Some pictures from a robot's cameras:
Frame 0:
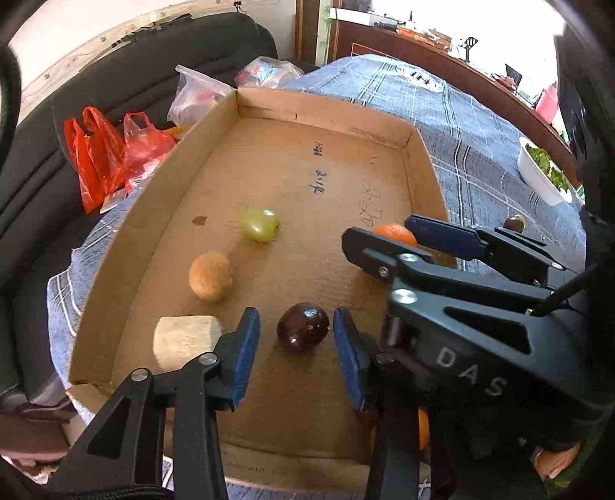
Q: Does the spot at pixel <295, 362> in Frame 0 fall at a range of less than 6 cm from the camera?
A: no
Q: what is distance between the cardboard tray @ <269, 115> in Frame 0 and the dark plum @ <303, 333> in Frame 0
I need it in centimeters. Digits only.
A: 23.2
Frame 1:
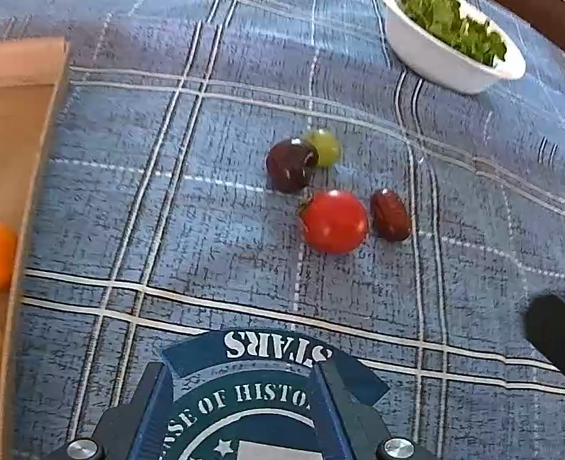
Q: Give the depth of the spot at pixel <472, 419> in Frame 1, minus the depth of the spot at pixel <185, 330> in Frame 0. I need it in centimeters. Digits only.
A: 8.0
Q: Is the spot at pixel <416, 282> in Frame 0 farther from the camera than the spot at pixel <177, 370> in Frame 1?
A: no
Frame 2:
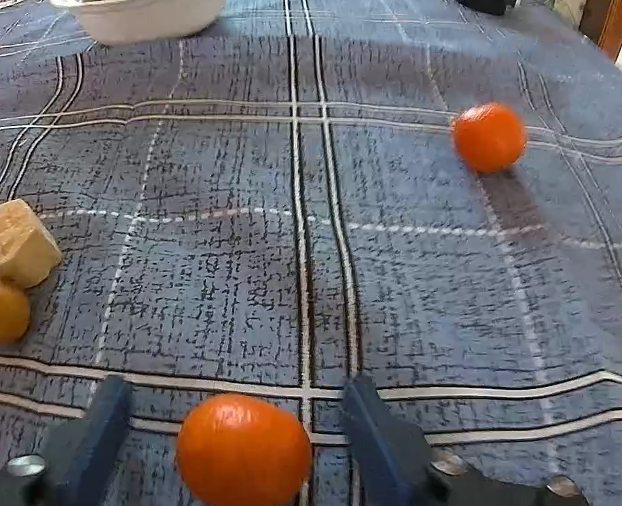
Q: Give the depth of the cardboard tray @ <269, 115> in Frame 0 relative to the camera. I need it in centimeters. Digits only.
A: 23.6
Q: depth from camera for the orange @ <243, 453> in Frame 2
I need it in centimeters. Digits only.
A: 8.7
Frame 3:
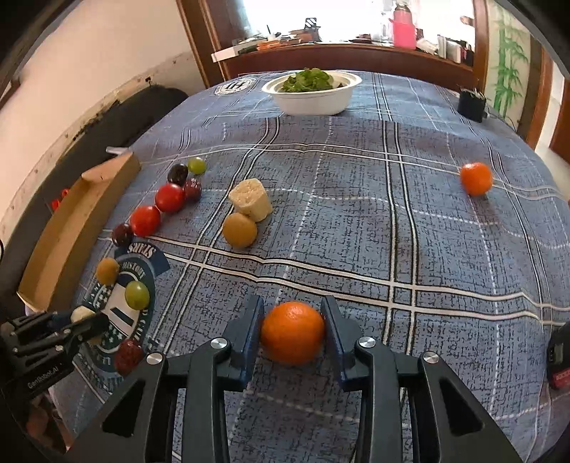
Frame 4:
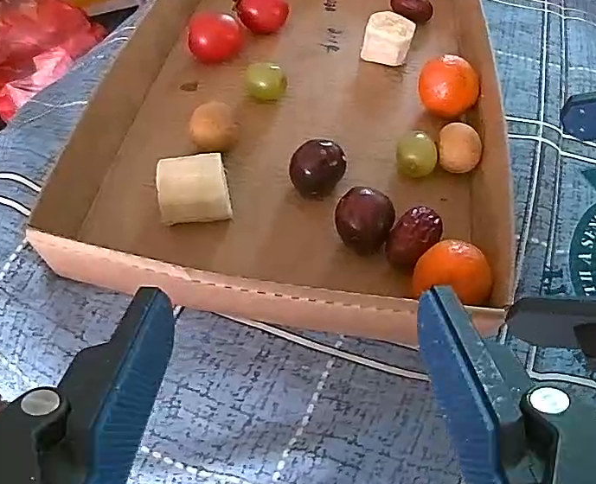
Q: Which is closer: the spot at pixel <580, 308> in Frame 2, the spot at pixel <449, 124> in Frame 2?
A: spot at pixel <580, 308> in Frame 2
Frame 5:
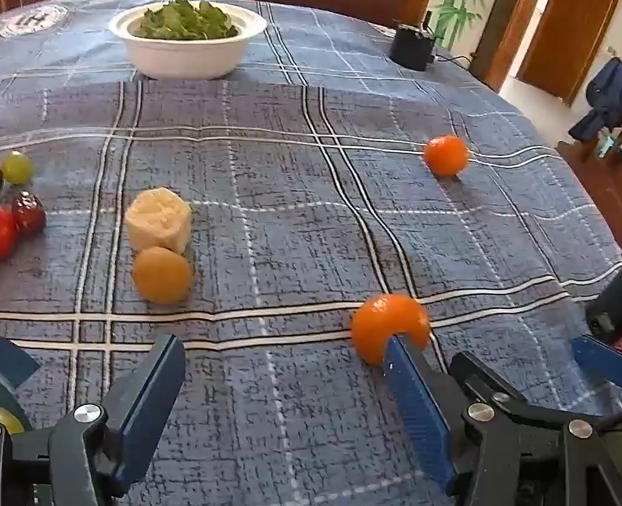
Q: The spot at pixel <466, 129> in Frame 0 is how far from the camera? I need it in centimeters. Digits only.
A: 30.5
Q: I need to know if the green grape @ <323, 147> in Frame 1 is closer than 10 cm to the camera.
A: no
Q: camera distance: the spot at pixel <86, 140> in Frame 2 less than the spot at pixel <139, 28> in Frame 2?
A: yes
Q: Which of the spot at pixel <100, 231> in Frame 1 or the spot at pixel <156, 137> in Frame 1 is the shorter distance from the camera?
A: spot at pixel <100, 231> in Frame 1
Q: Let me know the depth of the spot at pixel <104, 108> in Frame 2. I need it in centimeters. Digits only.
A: 21.5
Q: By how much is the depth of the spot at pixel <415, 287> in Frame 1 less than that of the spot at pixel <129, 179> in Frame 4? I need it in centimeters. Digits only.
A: 5.9
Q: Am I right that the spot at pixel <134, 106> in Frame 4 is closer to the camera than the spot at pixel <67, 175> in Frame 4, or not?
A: no
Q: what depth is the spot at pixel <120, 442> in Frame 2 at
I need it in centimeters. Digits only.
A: 9.2
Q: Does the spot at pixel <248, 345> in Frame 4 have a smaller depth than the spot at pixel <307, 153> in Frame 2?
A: no
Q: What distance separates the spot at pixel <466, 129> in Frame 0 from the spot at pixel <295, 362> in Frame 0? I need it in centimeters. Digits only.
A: 46.0
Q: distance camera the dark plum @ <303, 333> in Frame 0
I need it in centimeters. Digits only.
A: 11.4
